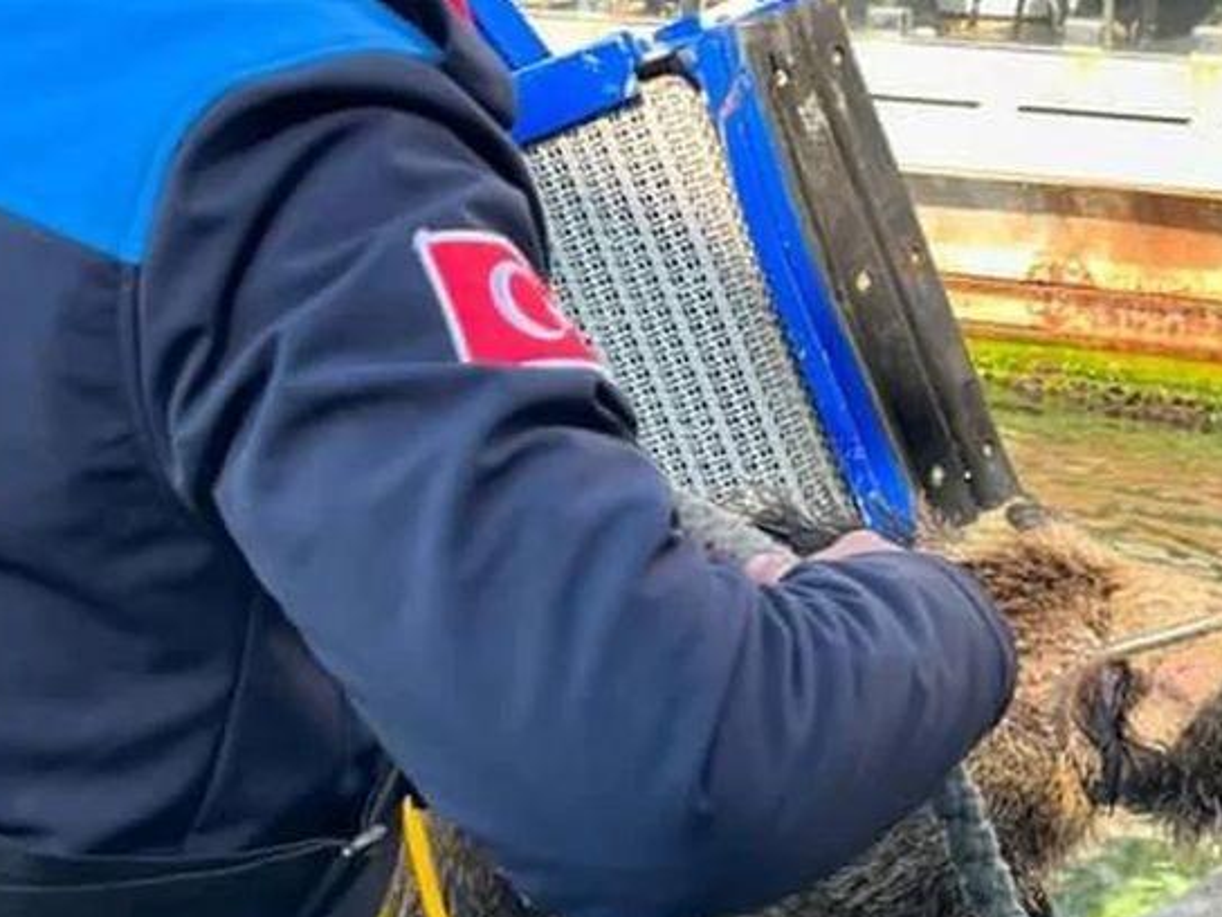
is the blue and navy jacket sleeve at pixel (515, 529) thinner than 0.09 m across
no
